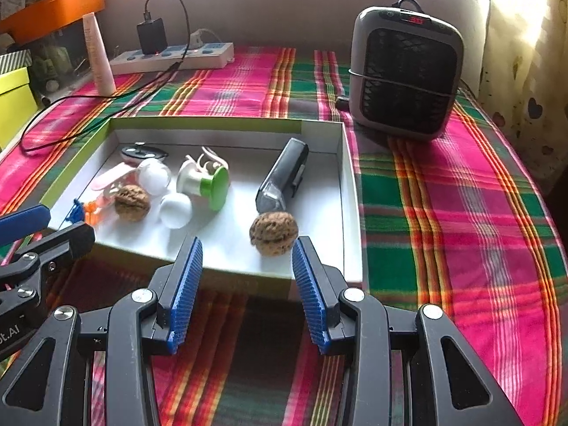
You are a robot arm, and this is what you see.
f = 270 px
1. Does the white knob measure wider than 5cm across? Reply YES or NO.
NO
2. Straight-line distance, the grey heater seen at (406, 73) to the white knob seen at (175, 210), in centimeters?
approx. 24cm
3. Compute the depth of the white knob in camera coordinates. Give it in centimeters.
approx. 19cm
